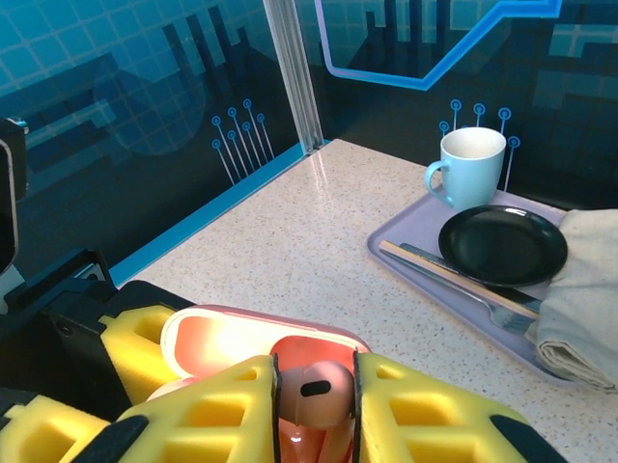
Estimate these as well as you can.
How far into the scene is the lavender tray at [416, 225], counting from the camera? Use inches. 22.3 in
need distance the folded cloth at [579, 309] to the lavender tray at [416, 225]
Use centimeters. 23.6 cm
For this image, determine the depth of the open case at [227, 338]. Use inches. 4.0 in
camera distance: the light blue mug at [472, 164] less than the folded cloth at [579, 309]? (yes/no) No
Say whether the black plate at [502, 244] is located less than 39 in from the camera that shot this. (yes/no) Yes
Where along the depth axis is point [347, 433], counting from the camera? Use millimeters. 89 mm
